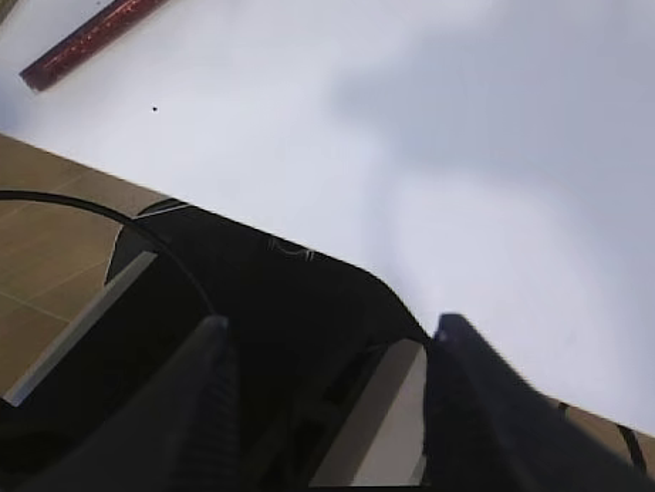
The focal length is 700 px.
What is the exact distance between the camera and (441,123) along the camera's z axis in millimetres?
316

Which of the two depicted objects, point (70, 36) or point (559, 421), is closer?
point (559, 421)

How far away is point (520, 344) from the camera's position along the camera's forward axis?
1.046 feet

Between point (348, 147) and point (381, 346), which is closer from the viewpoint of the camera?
point (348, 147)

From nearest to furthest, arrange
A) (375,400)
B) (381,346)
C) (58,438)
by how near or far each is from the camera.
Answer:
1. (58,438)
2. (375,400)
3. (381,346)

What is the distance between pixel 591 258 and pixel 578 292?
0.053 feet

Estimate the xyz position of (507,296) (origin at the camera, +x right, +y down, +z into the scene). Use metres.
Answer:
(0.082, 0.023, 0.318)

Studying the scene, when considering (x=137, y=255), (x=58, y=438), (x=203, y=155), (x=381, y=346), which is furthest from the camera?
(x=137, y=255)

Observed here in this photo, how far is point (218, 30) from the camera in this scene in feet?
1.10

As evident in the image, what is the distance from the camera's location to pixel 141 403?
91mm

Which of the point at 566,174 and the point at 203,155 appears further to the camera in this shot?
the point at 203,155

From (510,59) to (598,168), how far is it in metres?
0.06

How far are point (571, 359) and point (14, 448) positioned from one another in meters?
0.38

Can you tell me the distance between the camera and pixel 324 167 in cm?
33.1

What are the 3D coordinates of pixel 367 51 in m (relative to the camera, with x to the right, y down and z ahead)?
(0.019, -0.091, 0.321)

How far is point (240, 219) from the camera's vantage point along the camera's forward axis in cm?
34.4

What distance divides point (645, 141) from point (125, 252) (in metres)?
0.88

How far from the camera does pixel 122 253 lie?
1056mm

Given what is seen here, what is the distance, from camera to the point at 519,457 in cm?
7.8

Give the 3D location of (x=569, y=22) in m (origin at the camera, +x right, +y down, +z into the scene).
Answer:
(0.106, -0.098, 0.299)

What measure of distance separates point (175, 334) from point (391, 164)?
1.516ft

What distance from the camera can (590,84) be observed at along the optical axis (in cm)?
30.0

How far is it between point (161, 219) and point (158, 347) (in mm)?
332
